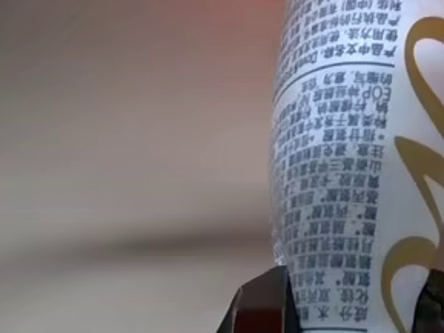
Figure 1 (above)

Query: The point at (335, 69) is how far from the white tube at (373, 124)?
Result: About 0.010 m apart.
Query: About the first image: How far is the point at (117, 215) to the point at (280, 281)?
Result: Roughly 0.051 m in a straight line.
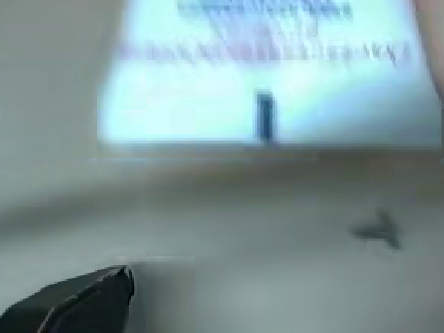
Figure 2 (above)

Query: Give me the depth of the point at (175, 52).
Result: It's roughly 0.117 m from the lens.
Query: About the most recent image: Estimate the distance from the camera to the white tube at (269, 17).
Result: Its depth is about 0.119 m.
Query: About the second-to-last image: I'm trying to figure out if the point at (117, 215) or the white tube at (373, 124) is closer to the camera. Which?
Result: That would be the white tube at (373, 124).
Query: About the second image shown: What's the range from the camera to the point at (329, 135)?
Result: Roughly 0.110 m from the viewpoint.
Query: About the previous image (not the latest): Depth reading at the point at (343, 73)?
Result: 0.083 m, roughly.
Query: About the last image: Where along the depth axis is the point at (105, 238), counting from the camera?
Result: 0.111 m.
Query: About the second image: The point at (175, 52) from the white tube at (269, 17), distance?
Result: About 0.019 m.
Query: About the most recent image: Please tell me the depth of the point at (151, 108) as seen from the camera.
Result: The point at (151, 108) sits about 0.113 m away.
